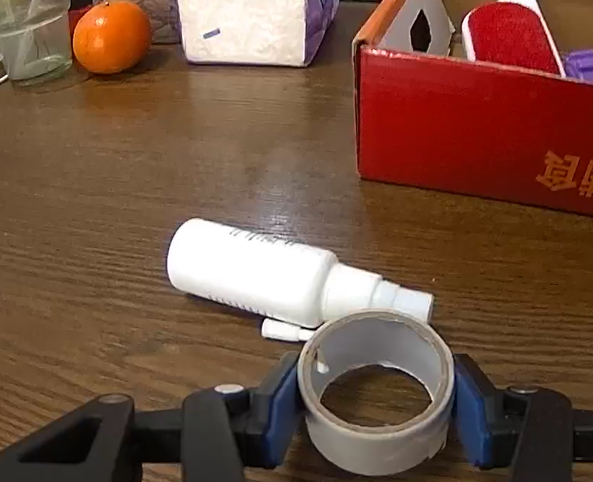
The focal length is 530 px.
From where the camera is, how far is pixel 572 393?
0.161m

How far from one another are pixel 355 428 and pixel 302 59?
0.304m

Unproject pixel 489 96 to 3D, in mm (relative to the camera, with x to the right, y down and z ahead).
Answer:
(79, -61, 207)

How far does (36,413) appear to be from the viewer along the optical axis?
17.0 centimetres

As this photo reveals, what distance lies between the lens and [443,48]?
362mm

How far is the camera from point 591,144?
20.4 cm

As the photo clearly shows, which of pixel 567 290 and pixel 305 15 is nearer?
pixel 567 290

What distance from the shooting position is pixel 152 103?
1.137 feet

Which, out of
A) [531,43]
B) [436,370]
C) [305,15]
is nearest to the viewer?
[436,370]

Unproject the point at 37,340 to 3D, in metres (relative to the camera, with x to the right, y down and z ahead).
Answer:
(-0.106, 0.040, 0.196)

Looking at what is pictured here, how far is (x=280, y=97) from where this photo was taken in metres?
0.338

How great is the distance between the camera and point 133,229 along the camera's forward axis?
244 mm

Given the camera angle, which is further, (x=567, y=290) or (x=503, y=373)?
(x=567, y=290)

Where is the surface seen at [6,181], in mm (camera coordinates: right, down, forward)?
(-178, -35, 289)

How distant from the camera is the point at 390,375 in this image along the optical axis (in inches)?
6.96

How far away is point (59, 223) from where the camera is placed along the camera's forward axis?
0.253m

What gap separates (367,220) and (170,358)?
107 mm

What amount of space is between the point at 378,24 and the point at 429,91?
0.046 m

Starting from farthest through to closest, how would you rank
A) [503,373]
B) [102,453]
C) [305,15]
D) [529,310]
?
[305,15]
[529,310]
[503,373]
[102,453]

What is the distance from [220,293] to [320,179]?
3.86 inches

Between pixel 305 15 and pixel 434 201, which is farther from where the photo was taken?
pixel 305 15

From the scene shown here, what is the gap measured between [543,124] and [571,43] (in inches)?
9.09

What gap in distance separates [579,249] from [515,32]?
144 mm
